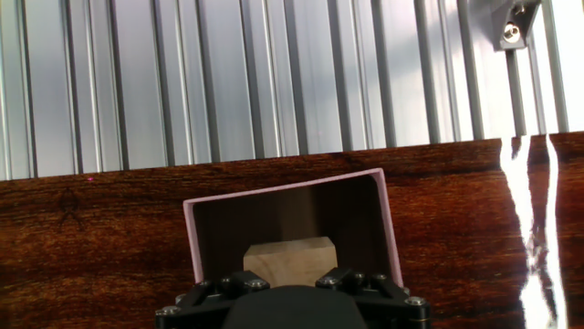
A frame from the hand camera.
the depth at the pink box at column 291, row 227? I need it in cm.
36.8 cm
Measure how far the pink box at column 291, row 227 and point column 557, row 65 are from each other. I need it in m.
0.292 m
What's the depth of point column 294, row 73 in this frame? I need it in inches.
14.9 in
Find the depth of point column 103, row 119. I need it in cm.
37.1 cm
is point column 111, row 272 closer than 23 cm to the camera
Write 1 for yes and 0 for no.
0
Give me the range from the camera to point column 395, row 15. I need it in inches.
15.2 in
